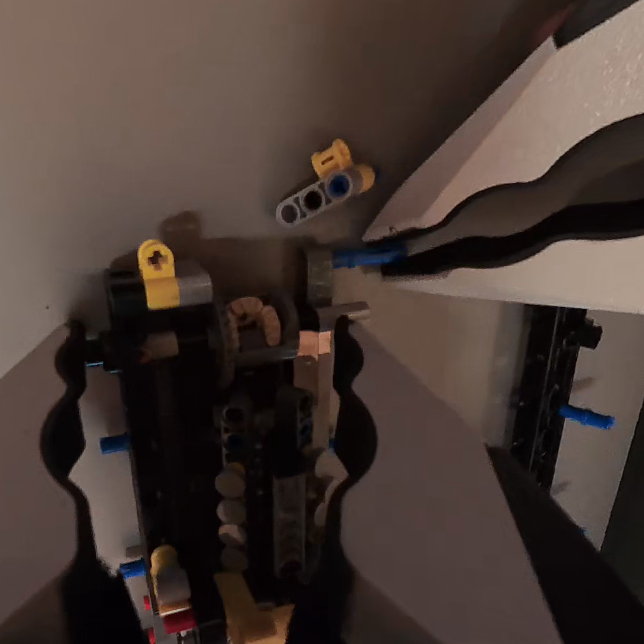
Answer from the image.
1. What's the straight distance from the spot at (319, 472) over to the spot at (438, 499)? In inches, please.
about 2.6 inches
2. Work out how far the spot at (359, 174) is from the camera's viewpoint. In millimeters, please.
about 149 millimeters
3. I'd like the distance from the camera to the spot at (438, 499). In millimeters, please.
about 84 millimeters
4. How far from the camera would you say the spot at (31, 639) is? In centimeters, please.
about 5.7 centimeters
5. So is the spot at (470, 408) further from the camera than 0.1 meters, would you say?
yes
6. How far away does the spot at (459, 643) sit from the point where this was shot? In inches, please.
about 2.5 inches
